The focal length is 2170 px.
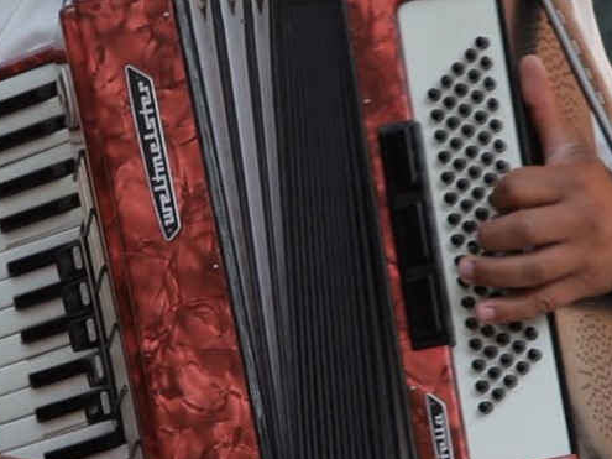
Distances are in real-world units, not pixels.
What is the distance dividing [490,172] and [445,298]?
12 centimetres

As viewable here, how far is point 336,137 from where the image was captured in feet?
6.44

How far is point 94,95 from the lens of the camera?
197 cm

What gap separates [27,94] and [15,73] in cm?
2

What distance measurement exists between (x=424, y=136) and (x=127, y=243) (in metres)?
0.29

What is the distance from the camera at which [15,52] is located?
2.14 meters

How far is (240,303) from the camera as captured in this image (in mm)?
1954

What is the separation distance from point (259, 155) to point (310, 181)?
0.20ft

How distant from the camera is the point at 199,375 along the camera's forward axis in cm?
194

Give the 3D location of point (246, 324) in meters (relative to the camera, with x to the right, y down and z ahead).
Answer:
(-0.05, 0.09, 1.95)

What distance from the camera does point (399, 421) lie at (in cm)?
191

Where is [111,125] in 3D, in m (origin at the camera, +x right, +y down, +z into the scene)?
(-0.18, -0.09, 1.97)

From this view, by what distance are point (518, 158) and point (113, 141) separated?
370 millimetres

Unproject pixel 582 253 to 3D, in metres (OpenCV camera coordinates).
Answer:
(0.23, 0.02, 1.84)

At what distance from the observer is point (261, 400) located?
1.95 meters

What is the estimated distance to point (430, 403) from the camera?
190 cm

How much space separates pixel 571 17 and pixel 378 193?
234 millimetres

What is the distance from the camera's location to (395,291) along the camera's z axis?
6.27 ft
